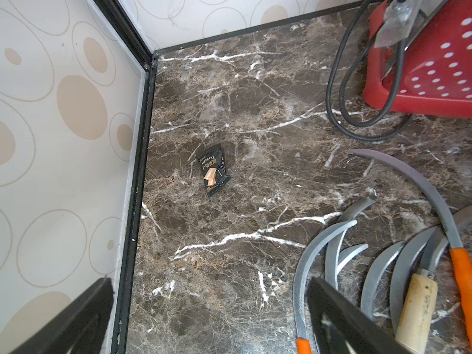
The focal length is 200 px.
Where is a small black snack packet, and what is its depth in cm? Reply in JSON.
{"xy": [211, 159], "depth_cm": 35.1}
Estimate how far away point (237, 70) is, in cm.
41.2
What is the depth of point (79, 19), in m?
0.365
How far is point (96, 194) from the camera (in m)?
0.380
